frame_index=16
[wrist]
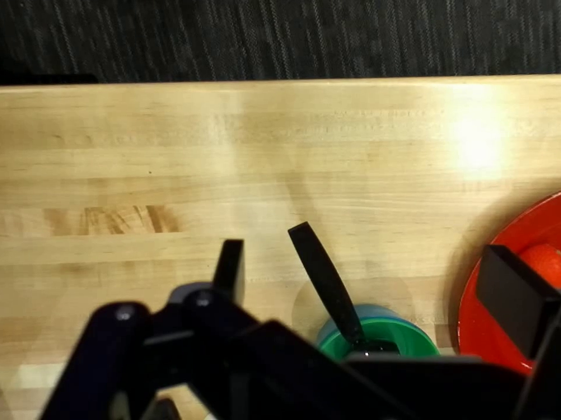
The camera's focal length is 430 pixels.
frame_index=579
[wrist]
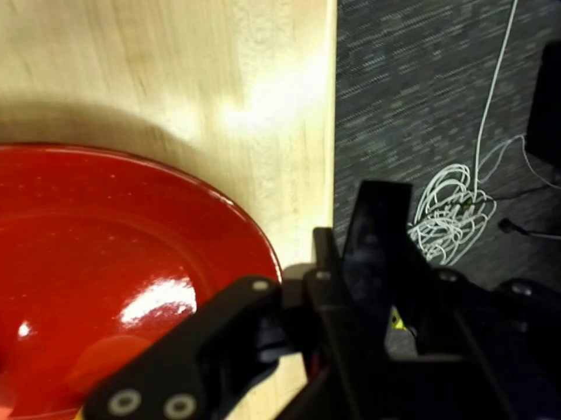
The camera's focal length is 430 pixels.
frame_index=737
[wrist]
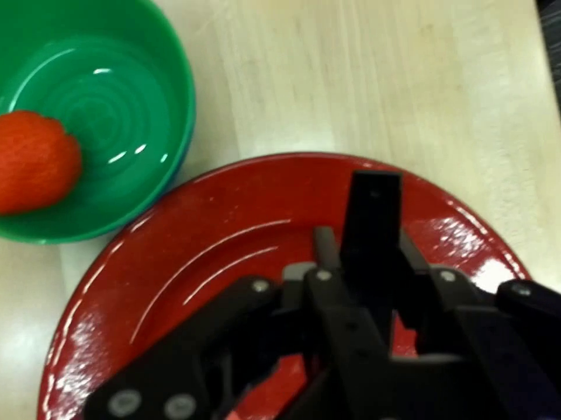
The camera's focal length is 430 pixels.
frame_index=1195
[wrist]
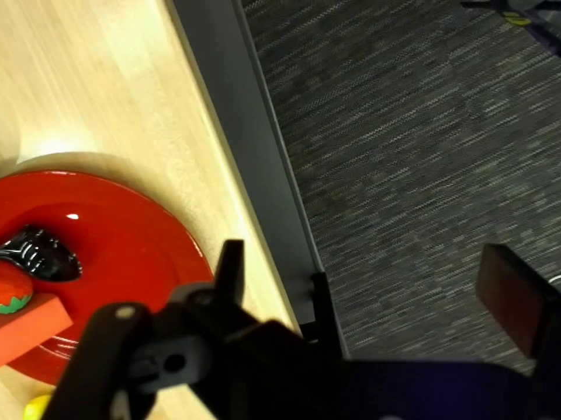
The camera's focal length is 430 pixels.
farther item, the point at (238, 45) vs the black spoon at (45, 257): the point at (238, 45)
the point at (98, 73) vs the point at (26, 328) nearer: the point at (98, 73)
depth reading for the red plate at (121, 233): 15.8 inches
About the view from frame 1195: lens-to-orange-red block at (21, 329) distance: 15.7 inches
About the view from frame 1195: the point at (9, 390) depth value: 19.8 inches
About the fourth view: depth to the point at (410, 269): 58.7 inches
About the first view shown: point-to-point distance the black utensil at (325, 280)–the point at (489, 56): 45.5 inches
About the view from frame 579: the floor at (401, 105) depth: 58.1 inches
